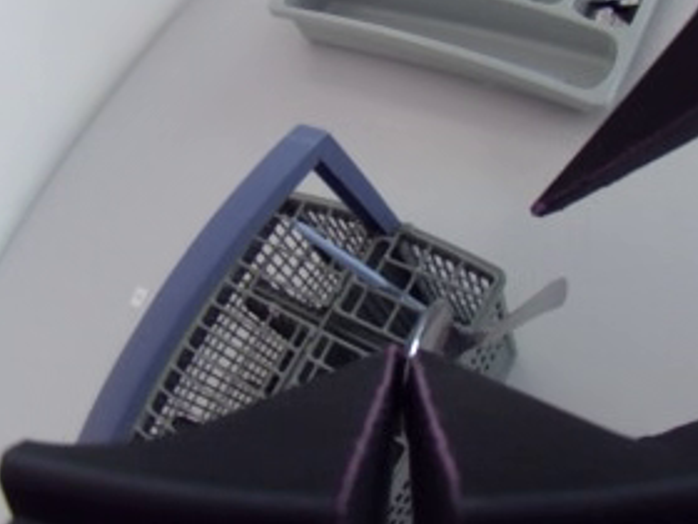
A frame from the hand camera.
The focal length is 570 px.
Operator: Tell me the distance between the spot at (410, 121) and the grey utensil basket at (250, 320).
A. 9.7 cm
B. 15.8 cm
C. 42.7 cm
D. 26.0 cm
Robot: D
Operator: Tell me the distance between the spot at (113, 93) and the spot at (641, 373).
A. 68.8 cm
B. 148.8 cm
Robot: A
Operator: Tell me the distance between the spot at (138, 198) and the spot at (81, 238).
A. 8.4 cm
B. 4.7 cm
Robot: A
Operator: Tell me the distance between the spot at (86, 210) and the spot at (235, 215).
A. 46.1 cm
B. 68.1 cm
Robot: A
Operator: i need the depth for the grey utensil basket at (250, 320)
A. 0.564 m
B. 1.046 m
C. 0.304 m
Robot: C
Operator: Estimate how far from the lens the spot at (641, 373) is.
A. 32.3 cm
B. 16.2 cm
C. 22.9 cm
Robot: A
